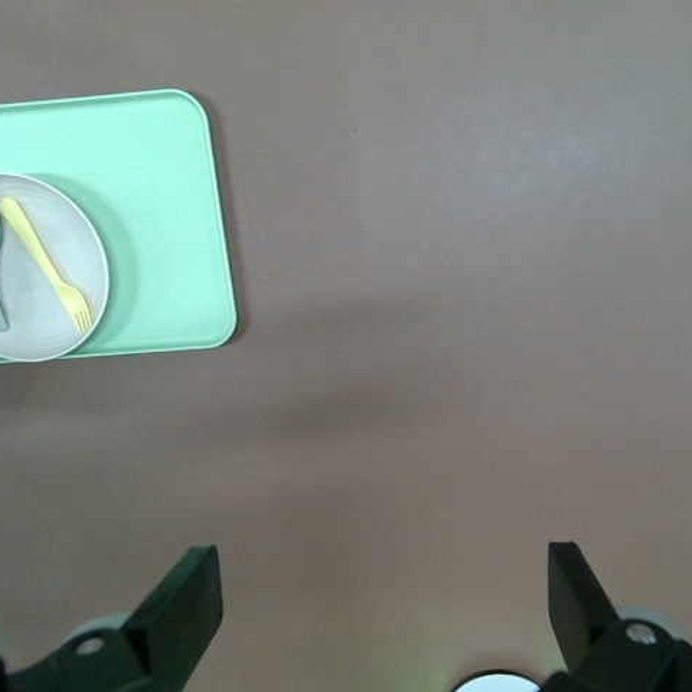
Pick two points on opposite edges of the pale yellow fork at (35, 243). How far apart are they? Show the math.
True span ≈ 15.5 cm
Edge pixels: (6, 198), (90, 327)
Span in the image = √((90 - 6)² + (327 - 198)²) = 154 px
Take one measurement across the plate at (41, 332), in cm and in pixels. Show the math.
True span ≈ 19.8 cm
Edge pixels: (33, 178), (33, 361)
Span in the image = 361 - 178 = 183 px
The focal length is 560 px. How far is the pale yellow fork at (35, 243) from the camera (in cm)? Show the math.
Distance from the camera = focal length · true span / span in the image = 560 · 15.5 / 154 = 56.4 cm
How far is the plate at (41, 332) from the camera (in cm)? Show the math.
Distance from the camera = focal length · true span / span in the image = 560 · 19.8 / 183 = 60.6 cm
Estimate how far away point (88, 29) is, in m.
0.549
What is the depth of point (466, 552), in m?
0.662
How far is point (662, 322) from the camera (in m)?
0.592
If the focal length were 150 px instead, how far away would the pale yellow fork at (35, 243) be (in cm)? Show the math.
Distance from the camera = focal length · true span / span in the image = 150 · 15.5 / 154 = 15.1 cm
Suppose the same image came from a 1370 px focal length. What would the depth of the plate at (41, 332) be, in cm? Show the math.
Distance from the camera = focal length · true span / span in the image = 1370 · 19.8 / 183 = 148.2 cm
